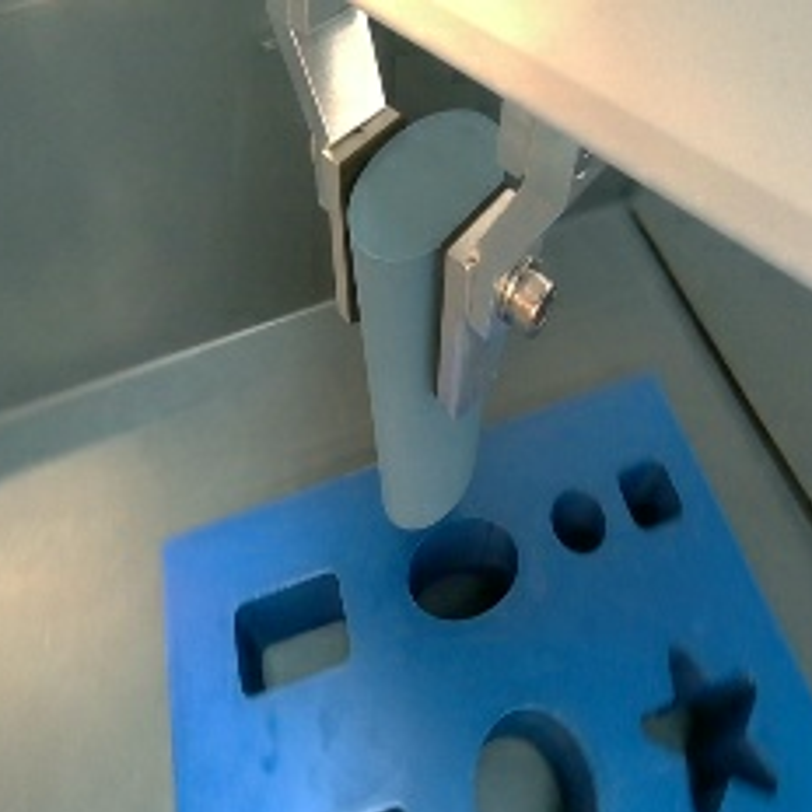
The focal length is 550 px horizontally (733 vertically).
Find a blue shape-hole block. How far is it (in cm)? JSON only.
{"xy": [579, 631], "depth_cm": 20.7}
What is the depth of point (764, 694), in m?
0.197
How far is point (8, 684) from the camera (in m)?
0.255
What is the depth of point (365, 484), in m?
0.235
